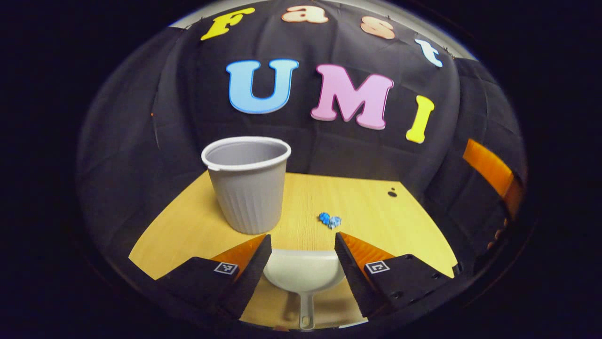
Could you check if the point at (x=265, y=217) is closer to the camera than 20 centimetres? Answer yes or no.
Answer: no
What's the depth of the point at (x=204, y=226) in this frame? Don't use digits.
Answer: thirty-seven centimetres
Are the camera and the point at (x=285, y=124) separated by more than 200 centimetres? Answer yes or no.
Answer: no
Measure the point at (x=265, y=217) to the point at (x=285, y=124), straight line. Don't use digits.
Answer: forty-six centimetres
Which object lies further away from the lens, the point at (x=328, y=87) or the point at (x=332, y=120)?
Answer: the point at (x=332, y=120)
How far does the point at (x=204, y=226) sit from the point at (x=377, y=121)? Don't use digits.
Answer: eighty-two centimetres
The point at (x=332, y=120) is how far from the point at (x=328, y=87)? Don't use digits.
Answer: seventeen centimetres
Camera distance of the point at (x=233, y=66)? Don't use digits.
Answer: forty-six centimetres
